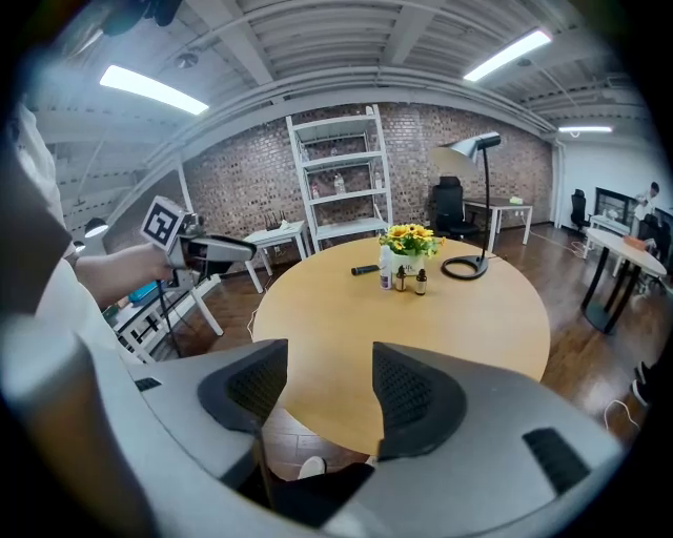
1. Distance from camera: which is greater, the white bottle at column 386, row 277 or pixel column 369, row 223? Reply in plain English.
The farther one is pixel column 369, row 223.
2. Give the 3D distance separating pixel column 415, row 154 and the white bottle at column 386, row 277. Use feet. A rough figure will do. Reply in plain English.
Around 9 feet, point to point.
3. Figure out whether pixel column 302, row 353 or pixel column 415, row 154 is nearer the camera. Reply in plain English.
It's pixel column 302, row 353.
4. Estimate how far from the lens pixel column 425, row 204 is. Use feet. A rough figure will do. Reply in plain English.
8 feet from the camera.
